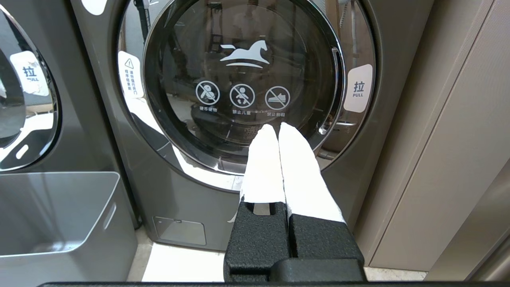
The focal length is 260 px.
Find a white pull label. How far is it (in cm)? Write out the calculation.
Location: (360, 74)
Edge pixels: (355, 112), (361, 66)
Size in the image = sqrt((361 - 355)^2 + (112 - 66)^2) = 46 px
Real size: about 9.4 cm
Depth = focal length * real size / size in the image = 260 * 9.4 / 46 = 53.1 cm
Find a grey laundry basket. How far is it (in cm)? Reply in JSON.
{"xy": [68, 239], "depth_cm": 86.4}
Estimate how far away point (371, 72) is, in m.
0.504
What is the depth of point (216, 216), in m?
0.762
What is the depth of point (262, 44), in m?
0.501
